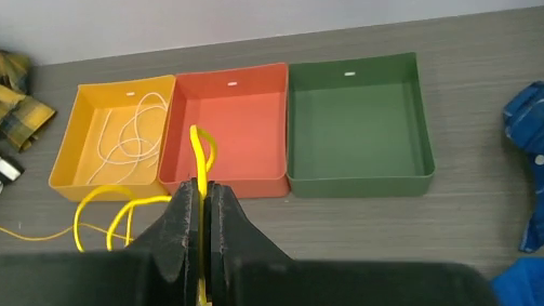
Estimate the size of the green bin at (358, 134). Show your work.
Physical span ~ 19.2 cm
Edges: (288, 129), (426, 123)
Span in the image = sqrt((426 - 288)**2 + (129 - 123)**2) = 138 px
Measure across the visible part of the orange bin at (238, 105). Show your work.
Physical span ~ 18.7 cm
Edges: (165, 131), (285, 130)
Span in the image = sqrt((285 - 165)**2 + (131 - 130)**2) = 120 px
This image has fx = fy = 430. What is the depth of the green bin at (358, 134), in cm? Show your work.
Distance = focal length * physical span / span in the image = 430 * 19.2 / 138 = 59.8 cm
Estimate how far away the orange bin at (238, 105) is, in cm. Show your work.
Distance = focal length * physical span / span in the image = 430 * 18.7 / 120 = 67.0 cm
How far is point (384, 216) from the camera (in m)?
0.552
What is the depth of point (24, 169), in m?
0.762
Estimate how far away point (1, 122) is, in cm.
77.4
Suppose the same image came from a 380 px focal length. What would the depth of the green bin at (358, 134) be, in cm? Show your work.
Distance = focal length * physical span / span in the image = 380 * 19.2 / 138 = 52.9 cm
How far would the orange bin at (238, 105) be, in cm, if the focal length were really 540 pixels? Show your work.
Distance = focal length * physical span / span in the image = 540 * 18.7 / 120 = 84.2 cm
